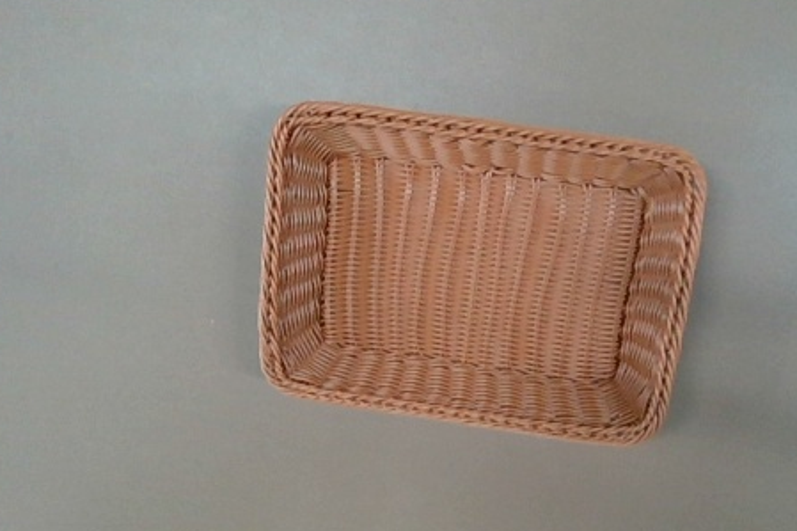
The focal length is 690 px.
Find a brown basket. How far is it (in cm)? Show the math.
Pixel: (474, 270)
Endpoints: (264, 243), (688, 301)
Size in the image = sqrt((688 - 264)^2 + (301 - 243)^2) = 428 px
Actual size ≈ 34.5 cm
Depth = focal length * actual size / size in the image = 690 * 34.5 / 428 = 55.6 cm
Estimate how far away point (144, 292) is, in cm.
64.5
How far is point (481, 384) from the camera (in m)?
0.611
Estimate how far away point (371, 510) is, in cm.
67.1
